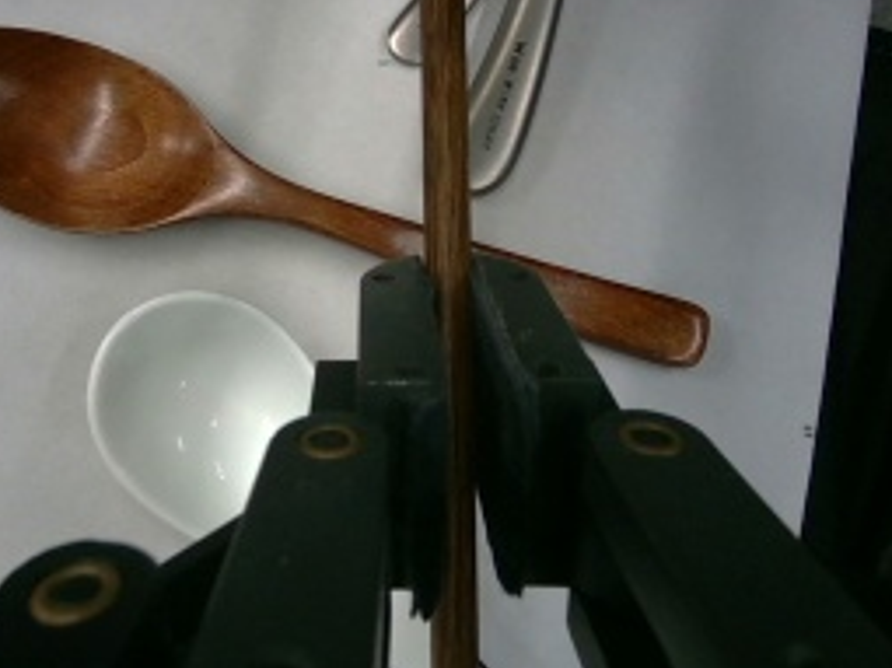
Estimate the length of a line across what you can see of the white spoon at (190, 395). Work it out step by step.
True size ≈ 4.2 cm
Edge pixels: (128, 493), (249, 304)
Size in the image = √((249 − 128)² + (493 − 304)²) = 224 px
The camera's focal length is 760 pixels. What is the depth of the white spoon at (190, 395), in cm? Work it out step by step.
Distance = focal length × true size ÷ size in the image = 760 × 4.2 ÷ 224 = 14.2 cm
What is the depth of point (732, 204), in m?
0.190
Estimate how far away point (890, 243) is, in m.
0.239
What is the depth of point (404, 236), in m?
0.166
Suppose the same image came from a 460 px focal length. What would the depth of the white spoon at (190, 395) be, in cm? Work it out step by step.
Distance = focal length × true size ÷ size in the image = 460 × 4.2 ÷ 224 = 8.6 cm
